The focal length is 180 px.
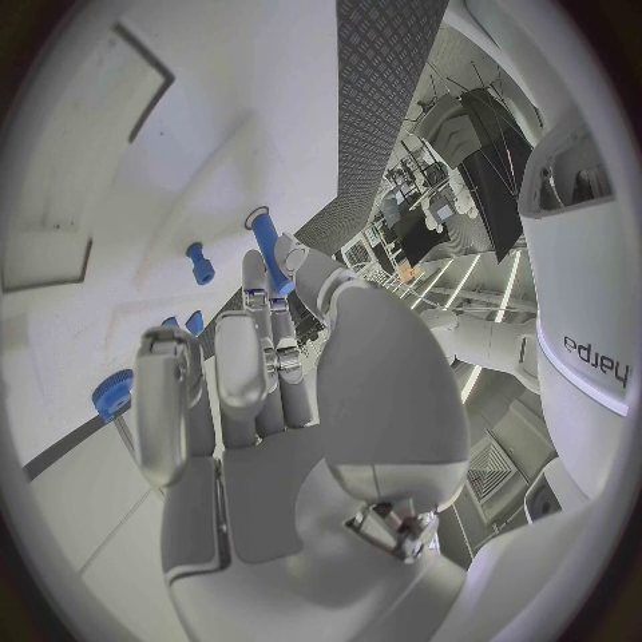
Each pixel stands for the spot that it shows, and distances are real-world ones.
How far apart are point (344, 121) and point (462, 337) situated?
448 mm

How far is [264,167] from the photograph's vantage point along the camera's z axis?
0.312 feet

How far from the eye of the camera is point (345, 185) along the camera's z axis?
0.21m

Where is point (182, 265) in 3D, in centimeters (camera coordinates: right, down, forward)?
(-9.4, -3.1, 10.6)

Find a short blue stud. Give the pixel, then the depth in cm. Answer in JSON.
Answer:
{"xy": [199, 262], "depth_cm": 9.9}

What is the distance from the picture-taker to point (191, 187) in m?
0.07

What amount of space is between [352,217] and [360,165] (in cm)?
17.8

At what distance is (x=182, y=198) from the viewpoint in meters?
0.07

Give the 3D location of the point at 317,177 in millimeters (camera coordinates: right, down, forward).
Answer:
(3, -107, 149)

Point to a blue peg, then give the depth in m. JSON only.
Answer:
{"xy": [268, 249], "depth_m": 0.122}

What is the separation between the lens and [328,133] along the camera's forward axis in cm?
10.6

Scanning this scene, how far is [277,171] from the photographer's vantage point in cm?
10.7

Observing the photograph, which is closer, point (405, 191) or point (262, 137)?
point (262, 137)

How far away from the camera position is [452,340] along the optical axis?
0.37 meters

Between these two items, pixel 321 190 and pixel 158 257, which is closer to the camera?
pixel 158 257

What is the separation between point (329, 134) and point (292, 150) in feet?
0.11

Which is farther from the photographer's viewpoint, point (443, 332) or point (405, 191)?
point (405, 191)

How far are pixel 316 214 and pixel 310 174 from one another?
0.289 feet

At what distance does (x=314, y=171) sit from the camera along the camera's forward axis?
0.14 m

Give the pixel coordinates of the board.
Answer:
(80, 175)
